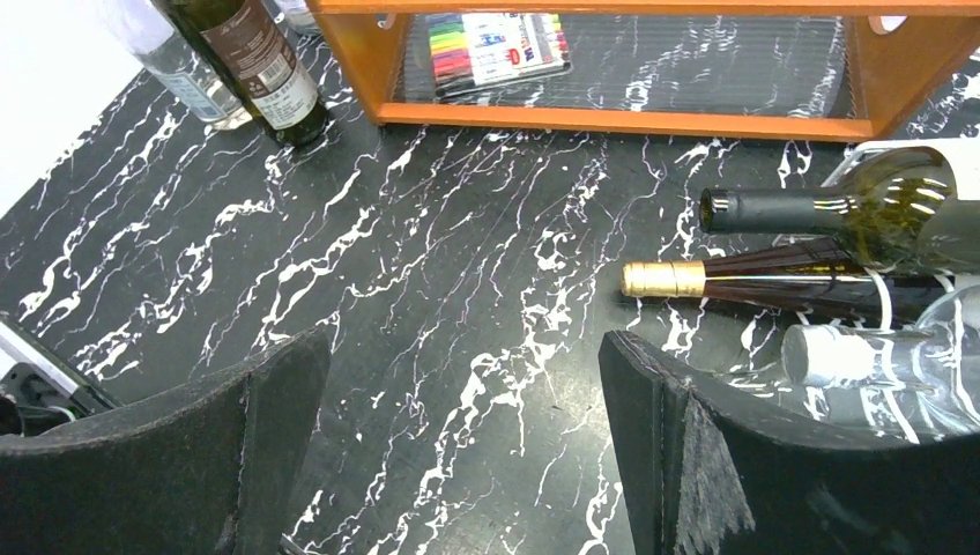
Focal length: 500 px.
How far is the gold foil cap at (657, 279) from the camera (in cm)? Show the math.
Real size ~ 6.3 cm
Opposite edges: (622, 279), (705, 279)
Apparent size = 705 - 622 = 83 px
Depth = focal length * real size / apparent size = 500 * 6.3 / 83 = 38.0 cm
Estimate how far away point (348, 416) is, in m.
0.44
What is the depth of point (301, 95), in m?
0.49
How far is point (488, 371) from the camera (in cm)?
43.5
